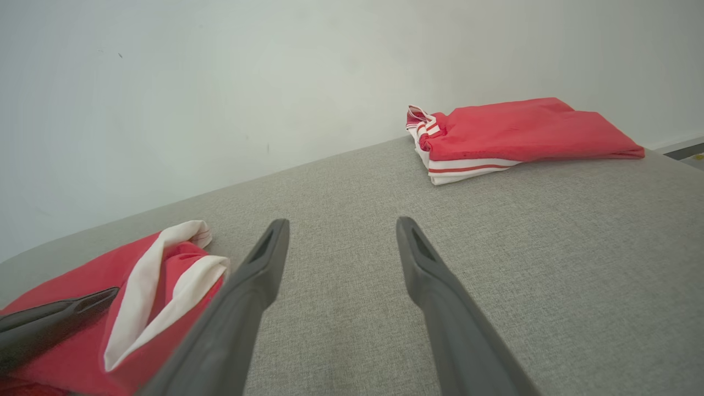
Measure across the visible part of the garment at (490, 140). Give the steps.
Actual span ≈ 20.8 cm
Opposite edges: (415, 145), (623, 133)
Apparent span = √((623 − 415)² + (145 − 133)²) = 208 px
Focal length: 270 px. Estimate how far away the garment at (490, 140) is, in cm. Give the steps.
Depth = focal length × actual span ÷ apparent span = 270 × 20.8 ÷ 208 = 27.0 cm
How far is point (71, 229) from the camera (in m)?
0.641
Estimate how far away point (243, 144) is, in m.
0.582
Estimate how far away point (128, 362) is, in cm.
14.9
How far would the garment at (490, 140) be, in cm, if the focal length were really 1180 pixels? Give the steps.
Depth = focal length × actual span ÷ apparent span = 1180 × 20.8 ÷ 208 = 118.0 cm
